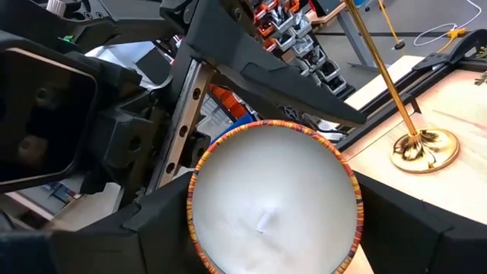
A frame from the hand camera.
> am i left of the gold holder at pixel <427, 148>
yes
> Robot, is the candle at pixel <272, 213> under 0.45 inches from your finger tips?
no
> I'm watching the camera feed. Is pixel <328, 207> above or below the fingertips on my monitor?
Below.
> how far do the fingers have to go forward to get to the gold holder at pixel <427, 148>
6.0 inches.
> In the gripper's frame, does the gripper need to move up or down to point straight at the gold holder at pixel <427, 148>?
Down.
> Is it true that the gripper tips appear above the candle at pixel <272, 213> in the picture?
Yes.
